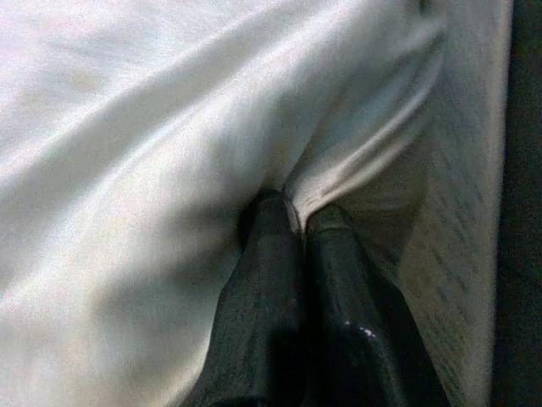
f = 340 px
Relative to the camera, the spot at pixel (91,79) sits at a depth of ninety-four millimetres.
From where the picture was taken, the spot at pixel (155,376) is about sixty-seven millimetres away.
The spot at pixel (172,103) lies at roughly ninety millimetres from the camera.
The 3D distance between the spot at pixel (153,34) and the spot at pixel (188,80) comes to nineteen millimetres.
In camera coordinates, the spot at pixel (47,113) has a depth of ninety-two millimetres.
The camera sees the spot at pixel (153,34) at a depth of ninety-six millimetres.
From the viewpoint of this photo, the spot at pixel (230,129) is eighty-two millimetres away.
